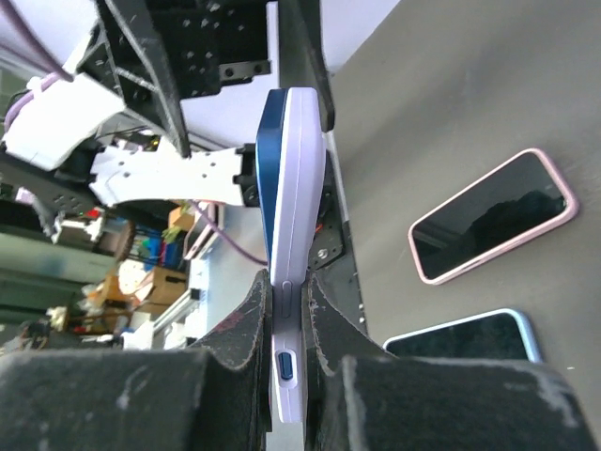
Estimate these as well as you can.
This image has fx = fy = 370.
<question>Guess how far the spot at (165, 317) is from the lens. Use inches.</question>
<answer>approx. 40.1 inches</answer>
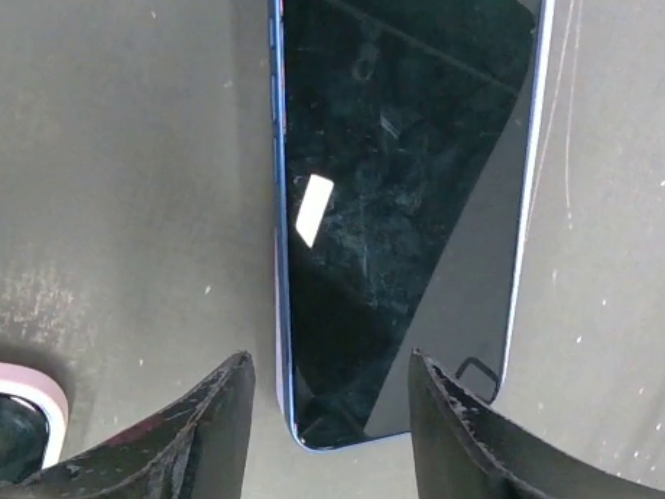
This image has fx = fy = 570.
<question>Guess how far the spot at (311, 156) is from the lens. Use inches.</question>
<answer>approx. 5.5 inches</answer>
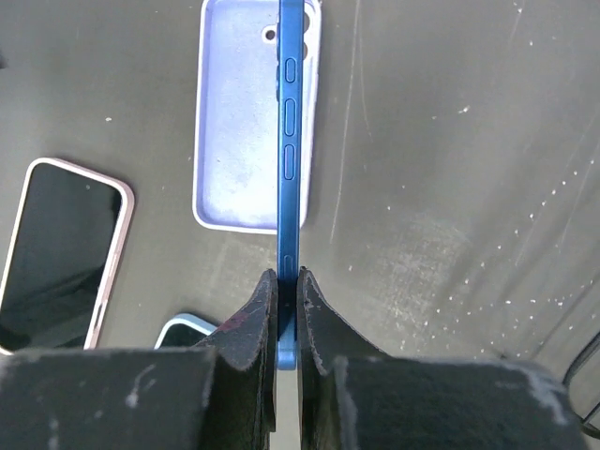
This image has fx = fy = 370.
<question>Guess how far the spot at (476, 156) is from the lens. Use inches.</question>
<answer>approx. 9.3 inches</answer>
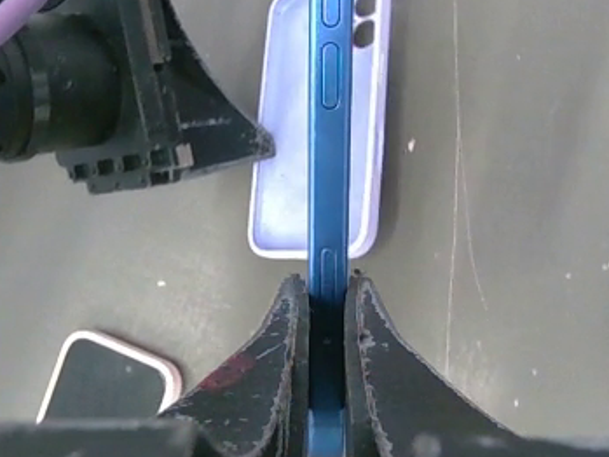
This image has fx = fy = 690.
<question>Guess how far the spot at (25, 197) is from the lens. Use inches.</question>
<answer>approx. 17.3 inches</answer>
